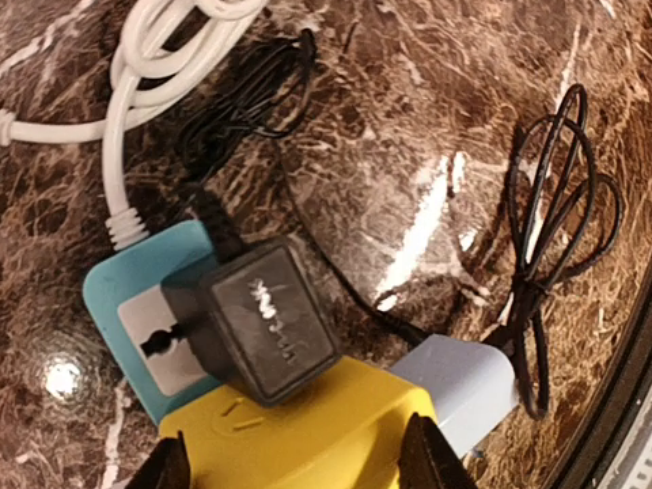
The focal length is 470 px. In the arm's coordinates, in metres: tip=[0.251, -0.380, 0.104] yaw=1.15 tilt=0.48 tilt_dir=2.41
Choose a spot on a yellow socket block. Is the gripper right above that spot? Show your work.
Yellow socket block: pixel (292, 480)
Spot straight below the gripper: (271, 456)
Offset right in the picture ≈ 0.002 m
Offset up in the picture ≈ 0.001 m
Picture right, in the arm's axes = (cos(yaw), sin(yaw)) = (cos(1.15), sin(1.15)) = (0.408, 0.913)
Picture up, in the arm's axes = (-sin(yaw), cos(yaw)) = (-0.913, 0.408)
Move = offset right * picture right + offset up * picture up = 0.002 * (0.408, 0.913) + 0.001 * (-0.913, 0.408) = (0.000, 0.002) m
Target = tip + move = (0.251, -0.380) + (0.000, 0.002) = (0.251, -0.378) m
Distance to move = sqrt(0.000^2 + 0.002^2) = 0.002 m
Lined up (within 0.02 m)? 0.002 < 0.02, so yes
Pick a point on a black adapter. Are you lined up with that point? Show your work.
Black adapter: pixel (265, 322)
Spot straight below the gripper: (271, 456)
Offset right in the picture ≈ 0.000 m
Offset up in the picture ≈ 0.029 m
Picture right, in the arm's axes = (cos(yaw), sin(yaw)) = (cos(1.15), sin(1.15)) = (0.408, 0.913)
Picture up, in the arm's axes = (-sin(yaw), cos(yaw)) = (-0.913, 0.408)
Move = offset right * picture right + offset up * picture up = 0.000 * (0.408, 0.913) + 0.029 * (-0.913, 0.408) = (-0.026, 0.012) m
Target = tip + move = (0.251, -0.380) + (-0.026, 0.012) = (0.225, -0.368) m
Distance to move = sqrt((-0.026)^2 + 0.012^2) = 0.029 m
Lined up (within 0.02 m)? 0.029 >= 0.02, so no
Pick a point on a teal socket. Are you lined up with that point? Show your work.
Teal socket: pixel (139, 337)
Spot straight below the gripper: (271, 456)
Offset right in the picture ≈ -0.034 m
Offset up in the picture ≈ 0.017 m
Picture right, in the arm's axes = (cos(yaw), sin(yaw)) = (cos(1.15), sin(1.15)) = (0.408, 0.913)
Picture up, in the arm's axes = (-sin(yaw), cos(yaw)) = (-0.913, 0.408)
Move = offset right * picture right + offset up * picture up = -0.034 * (0.408, 0.913) + 0.017 * (-0.913, 0.408) = (-0.029, -0.024) m
Target = tip + move = (0.251, -0.380) + (-0.029, -0.024) = (0.222, -0.404) m
Distance to move = sqrt((-0.029)^2 + (-0.024)^2) = 0.038 m
Lined up (within 0.02 m)? 0.038 >= 0.02, so no
